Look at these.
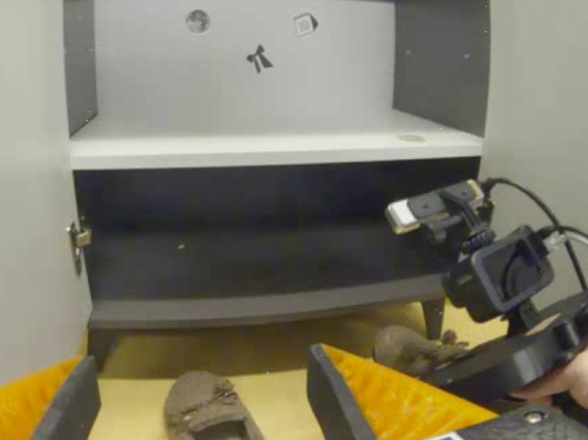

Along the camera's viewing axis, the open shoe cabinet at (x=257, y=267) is twenty-two inches out.
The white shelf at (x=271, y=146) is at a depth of seventeen inches.
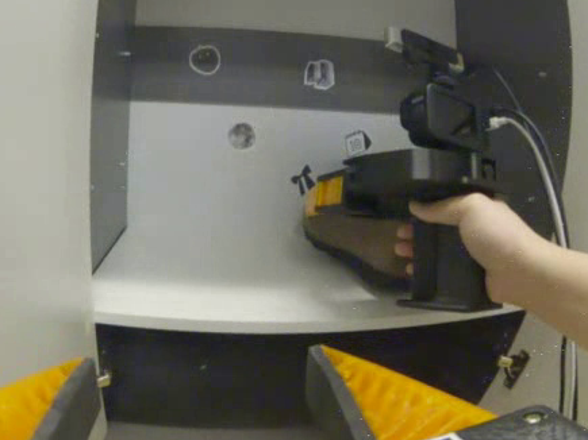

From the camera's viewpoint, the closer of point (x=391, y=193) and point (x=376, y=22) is point (x=391, y=193).
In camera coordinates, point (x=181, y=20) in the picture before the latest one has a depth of twenty-two inches.
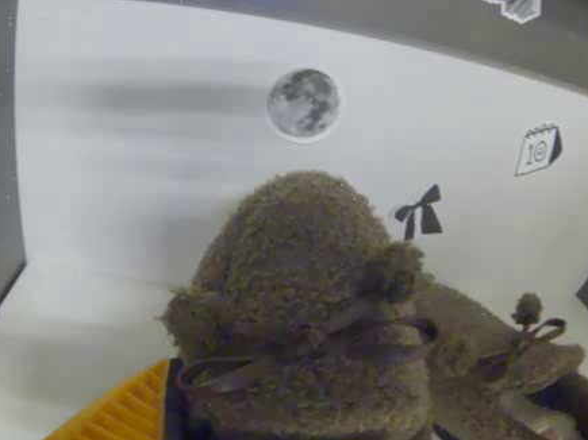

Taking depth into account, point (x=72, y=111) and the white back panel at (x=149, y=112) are two inches apart.
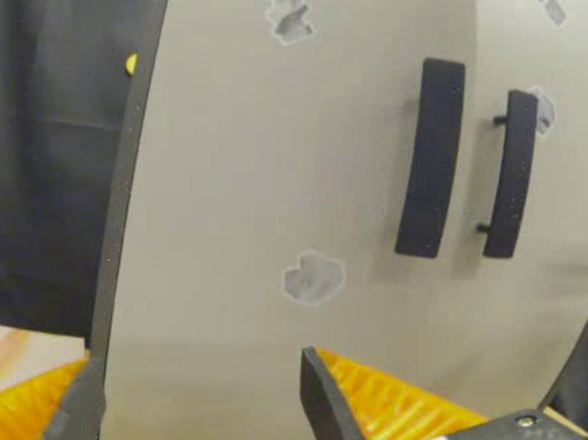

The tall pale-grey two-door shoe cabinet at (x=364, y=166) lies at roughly fifteen inches from the camera.
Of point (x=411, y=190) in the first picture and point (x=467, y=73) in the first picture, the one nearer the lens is point (x=467, y=73) in the first picture.
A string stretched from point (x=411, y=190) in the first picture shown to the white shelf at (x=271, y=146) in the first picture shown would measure thirteen inches.
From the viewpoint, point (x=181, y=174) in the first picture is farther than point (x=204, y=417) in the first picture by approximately ten inches.
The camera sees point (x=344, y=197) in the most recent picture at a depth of fifteen inches.
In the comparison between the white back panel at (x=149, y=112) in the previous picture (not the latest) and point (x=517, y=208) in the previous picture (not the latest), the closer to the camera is the white back panel at (x=149, y=112) in the previous picture (not the latest).
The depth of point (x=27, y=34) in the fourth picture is thirty inches.
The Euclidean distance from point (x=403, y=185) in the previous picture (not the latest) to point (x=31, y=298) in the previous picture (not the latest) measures ten inches.
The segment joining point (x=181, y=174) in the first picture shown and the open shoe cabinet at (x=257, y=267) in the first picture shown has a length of nine inches.
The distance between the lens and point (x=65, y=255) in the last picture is thirty-four inches.
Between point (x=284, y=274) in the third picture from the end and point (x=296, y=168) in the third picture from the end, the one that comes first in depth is point (x=284, y=274) in the third picture from the end.
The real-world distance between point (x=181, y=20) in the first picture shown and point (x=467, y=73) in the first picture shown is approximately sixteen inches.
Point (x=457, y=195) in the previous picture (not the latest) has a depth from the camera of eleven inches.
